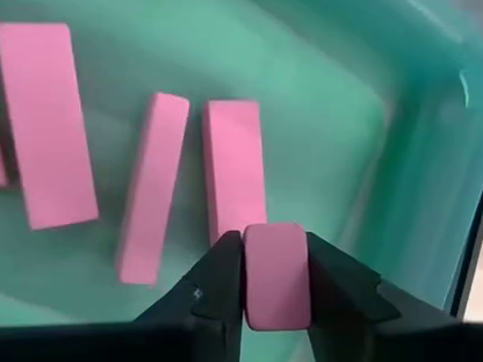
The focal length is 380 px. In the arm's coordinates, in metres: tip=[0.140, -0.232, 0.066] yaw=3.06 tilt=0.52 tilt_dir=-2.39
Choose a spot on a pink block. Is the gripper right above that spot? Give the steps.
Pink block: at (274, 277)
Going straight down, the gripper lands at: (211, 224)
Offset right in the image ~ -0.010 m (measured in the arm's xy plane; from this camera angle, the point appears right of the landing spot)
Offset up in the image ~ -0.005 m
Image right, in the arm's axes = (cos(yaw), sin(yaw)) = (cos(3.06), sin(3.06)) = (-0.997, 0.082)
Image up, in the arm's axes = (-sin(yaw), cos(yaw)) = (-0.082, -0.997)
Move = offset right * image right + offset up * image up = -0.010 * (-0.997, 0.082) + (-0.005) * (-0.082, -0.997) = (0.010, 0.004) m
New position = tip + move = (0.140, -0.232) + (0.010, 0.004) = (0.150, -0.228) m
Distance to move = sqrt(0.010**2 + 0.004**2) = 0.011 m
Lined up (within 0.02 m)? 0.011 < 0.02, so yes
